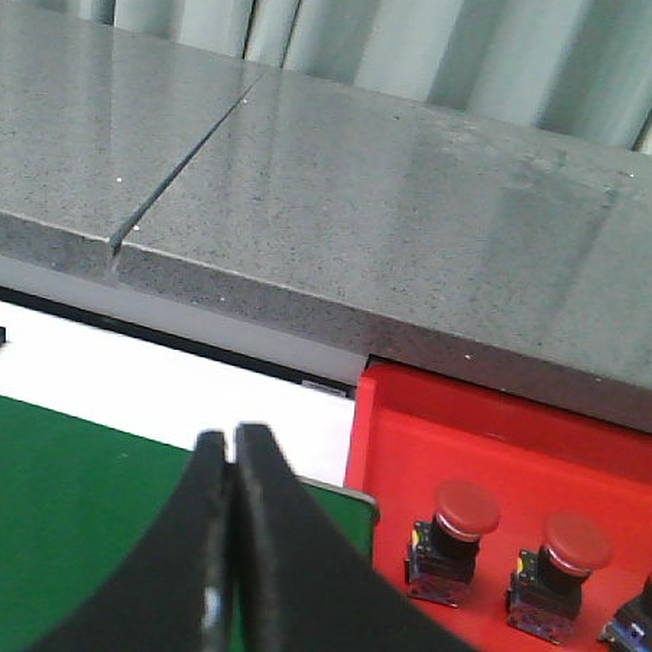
Would a 20 centimetres advance of the TCP along its approach vector fall short of the round red button cap near (574, 539)?
1. No 2. Yes
Answer:
2
Does the hand have to go higher or lower in its camera image to point at the round red button cap near (574, 539)?
1. up 2. down
Answer:
2
The round red button cap near (574, 539) — left of the gripper or not?
1. No 2. Yes
Answer:
1
